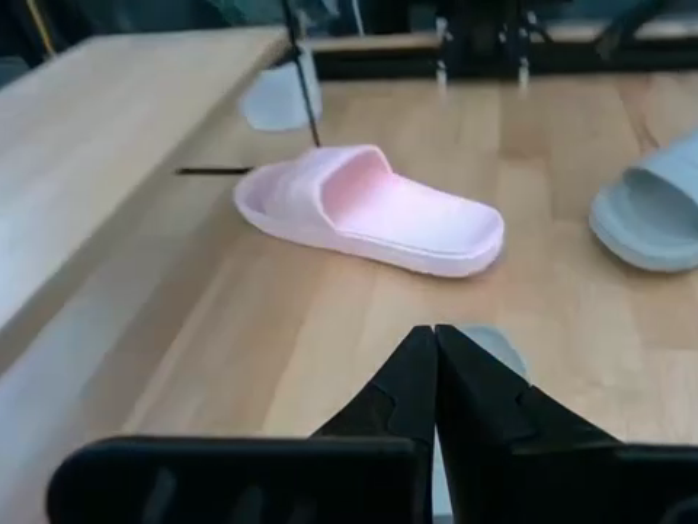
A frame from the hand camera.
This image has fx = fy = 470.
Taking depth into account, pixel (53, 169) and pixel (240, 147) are 32.7 cm apart.
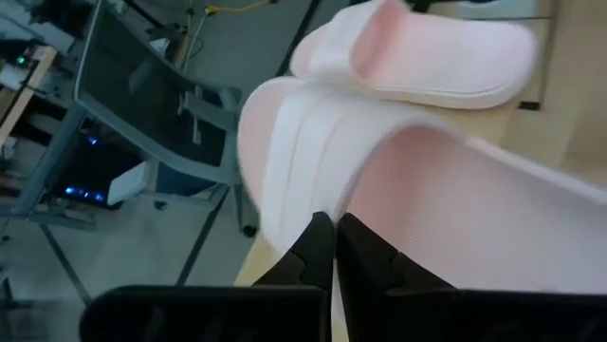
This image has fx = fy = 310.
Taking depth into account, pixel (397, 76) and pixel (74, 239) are 340.1 cm apart.
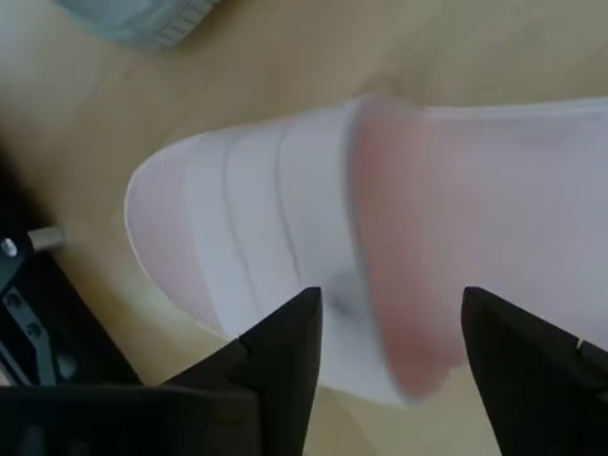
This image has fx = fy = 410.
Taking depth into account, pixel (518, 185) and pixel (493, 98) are 3.3 cm apart.
